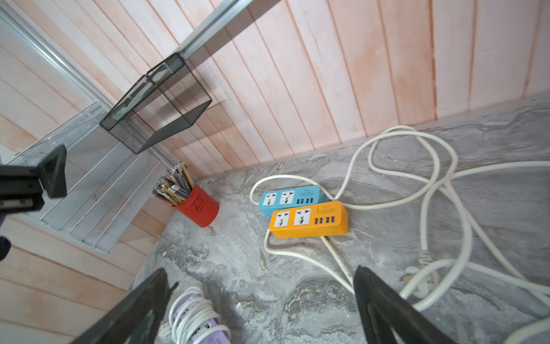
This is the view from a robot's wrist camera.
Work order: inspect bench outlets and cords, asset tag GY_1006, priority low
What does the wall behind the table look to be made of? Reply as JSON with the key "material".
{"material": "wood"}

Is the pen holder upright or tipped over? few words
Standing upright

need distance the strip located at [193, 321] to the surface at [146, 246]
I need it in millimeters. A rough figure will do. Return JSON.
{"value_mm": 499}

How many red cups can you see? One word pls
One

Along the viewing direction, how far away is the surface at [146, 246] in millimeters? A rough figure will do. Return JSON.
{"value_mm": 728}

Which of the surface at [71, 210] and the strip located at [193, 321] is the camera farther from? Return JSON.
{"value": "surface at [71, 210]"}

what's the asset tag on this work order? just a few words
Asset tag GY_1006

